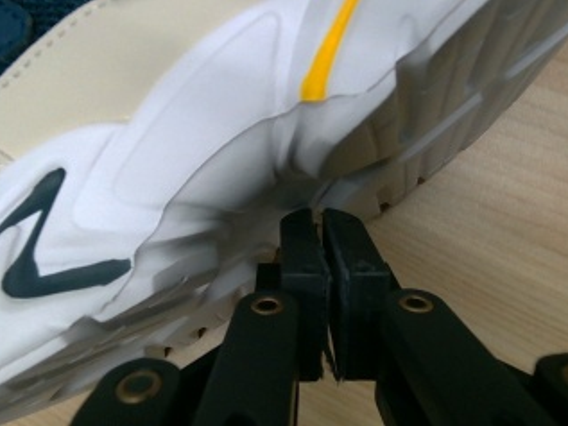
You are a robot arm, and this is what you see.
From the lens, the spot at 2,358 is about six centimetres away.
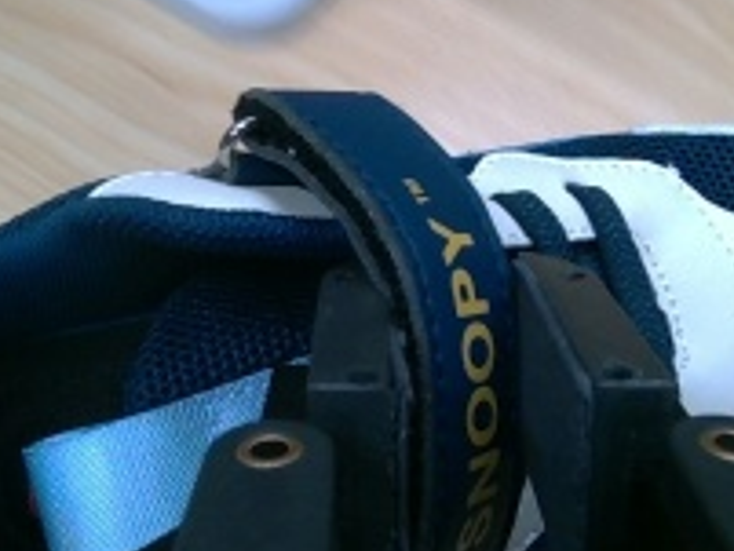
From the lens, the spot at 115,100 is about twenty-three centimetres away.
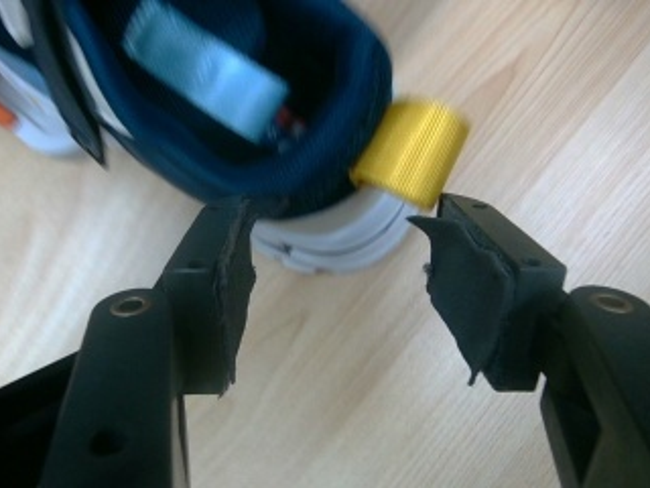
From the lens, the spot at 151,261 is about twenty centimetres away.
